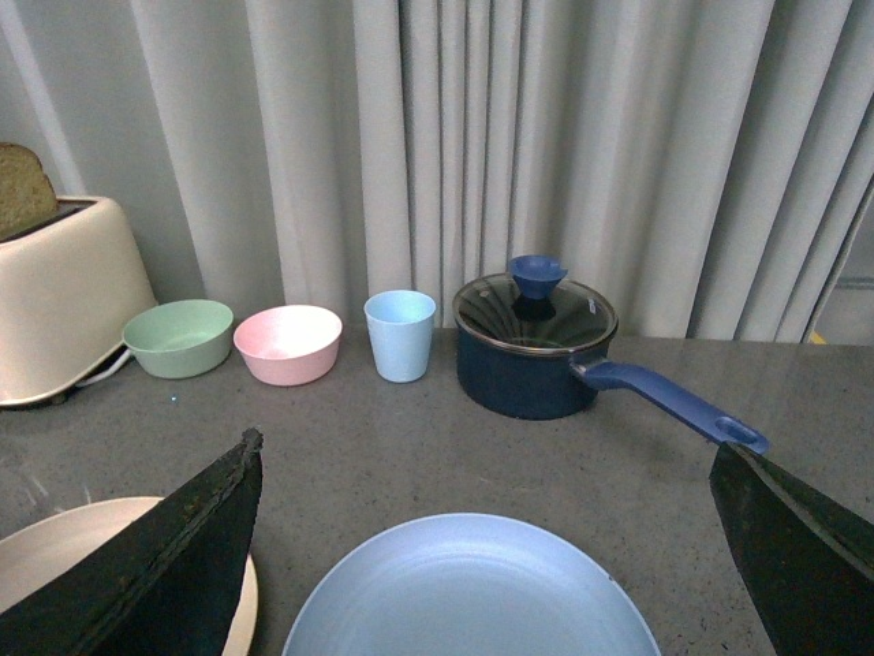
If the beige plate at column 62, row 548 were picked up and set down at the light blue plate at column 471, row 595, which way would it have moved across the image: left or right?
right
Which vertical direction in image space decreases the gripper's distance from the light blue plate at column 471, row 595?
down
